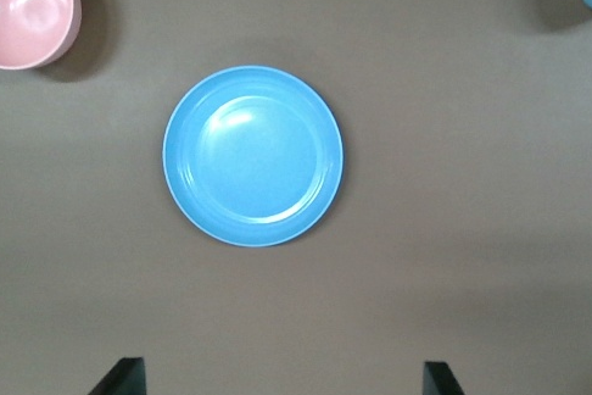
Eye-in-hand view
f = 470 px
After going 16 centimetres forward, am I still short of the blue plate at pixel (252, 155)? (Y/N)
Y
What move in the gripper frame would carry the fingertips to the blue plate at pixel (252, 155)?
left 2.4 inches, up 2.7 inches and forward 15.0 inches
